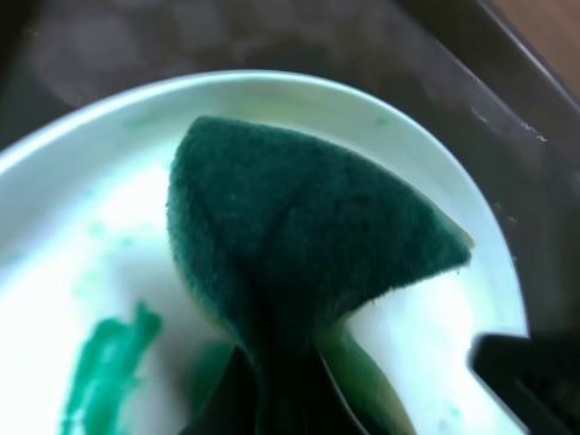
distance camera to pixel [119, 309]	9.8 cm.
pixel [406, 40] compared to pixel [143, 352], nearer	Pixel [143, 352].
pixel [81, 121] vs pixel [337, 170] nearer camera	Pixel [81, 121].
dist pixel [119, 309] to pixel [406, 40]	13.0 cm.
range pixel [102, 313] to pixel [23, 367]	2.0 cm.
